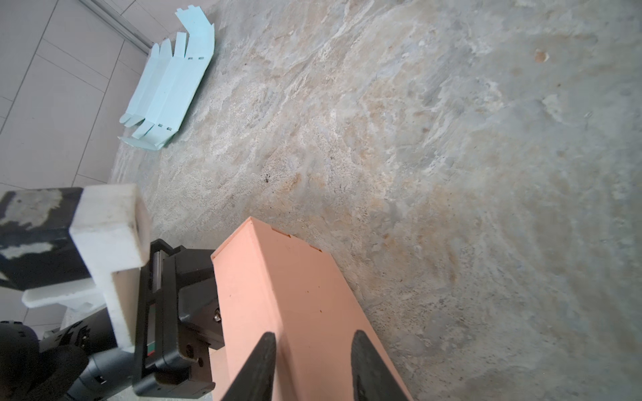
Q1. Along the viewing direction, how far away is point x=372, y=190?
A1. 8.3 inches.

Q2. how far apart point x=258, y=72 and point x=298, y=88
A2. 3.8 inches.

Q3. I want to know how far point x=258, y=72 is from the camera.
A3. 13.5 inches.

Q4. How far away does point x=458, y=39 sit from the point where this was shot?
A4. 8.0 inches.

